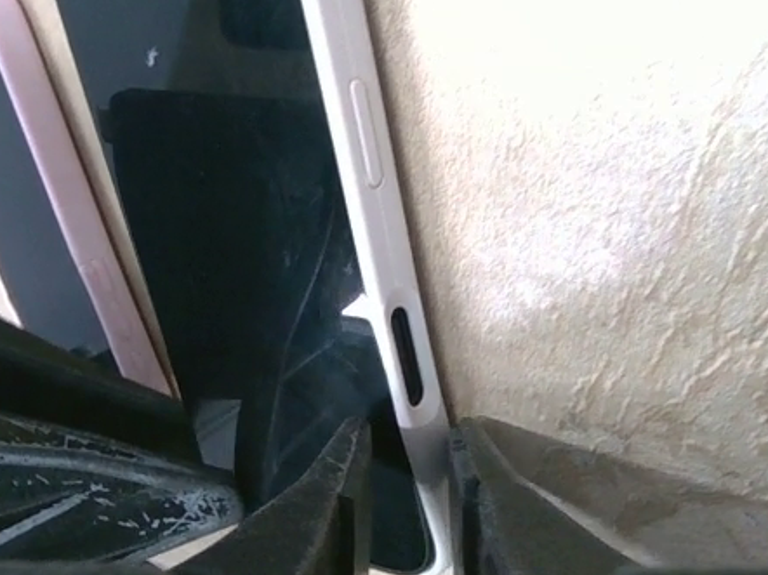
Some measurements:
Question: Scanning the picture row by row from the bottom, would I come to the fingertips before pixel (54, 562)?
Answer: no

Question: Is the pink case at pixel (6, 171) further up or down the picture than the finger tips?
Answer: up

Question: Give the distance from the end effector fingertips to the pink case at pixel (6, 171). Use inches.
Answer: 6.3

